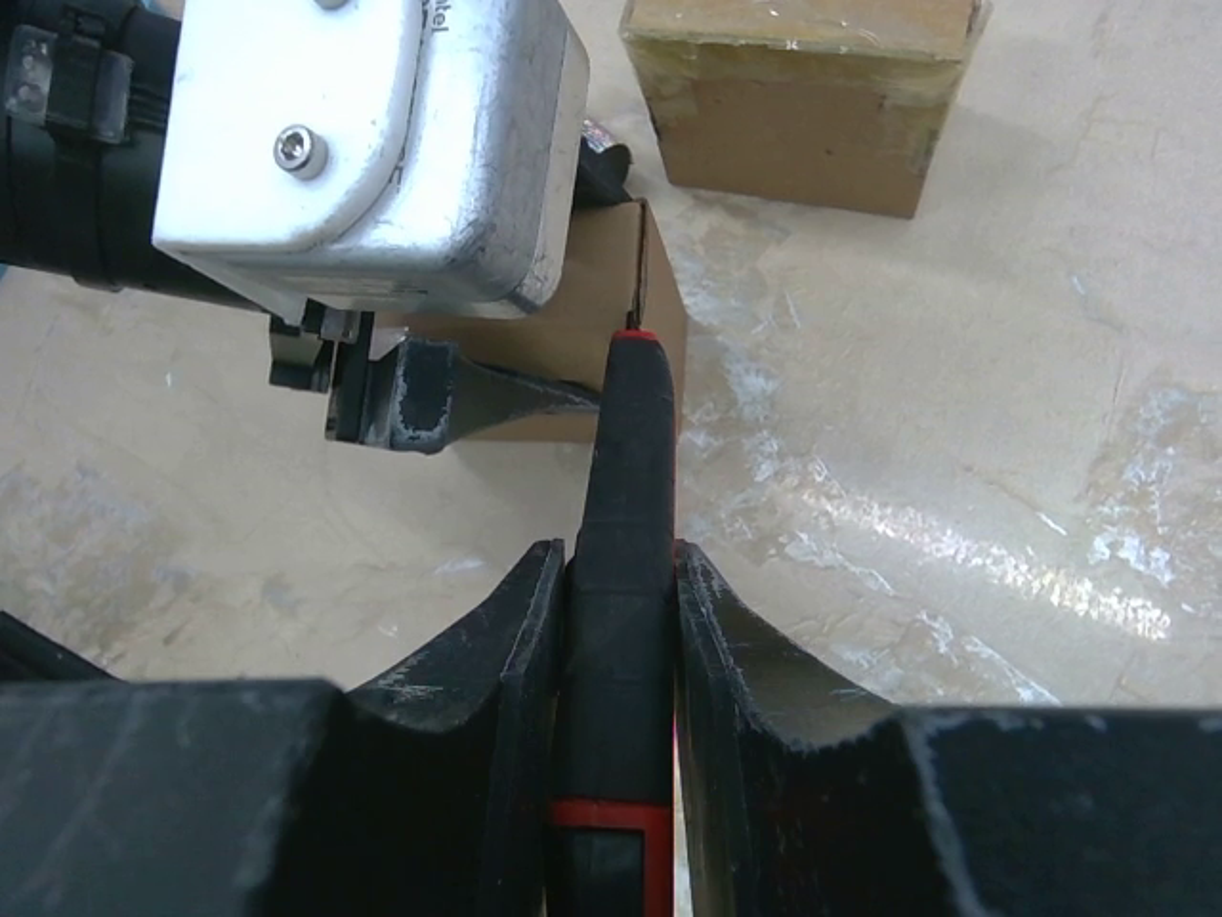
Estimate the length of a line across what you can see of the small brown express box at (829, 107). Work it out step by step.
Physical size ≈ 10.8 cm
Edges: (650, 107), (949, 107)
Size in the image = 949 − 650 = 299 px
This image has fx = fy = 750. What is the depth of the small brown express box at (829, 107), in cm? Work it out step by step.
Depth = focal length × physical size ÷ size in the image = 750 × 10.8 ÷ 299 = 27.1 cm
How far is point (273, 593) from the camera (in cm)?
35.3
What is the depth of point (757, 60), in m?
0.25
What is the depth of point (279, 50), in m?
0.09
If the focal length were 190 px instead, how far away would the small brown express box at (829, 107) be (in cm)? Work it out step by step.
Depth = focal length × physical size ÷ size in the image = 190 × 10.8 ÷ 299 = 6.9 cm
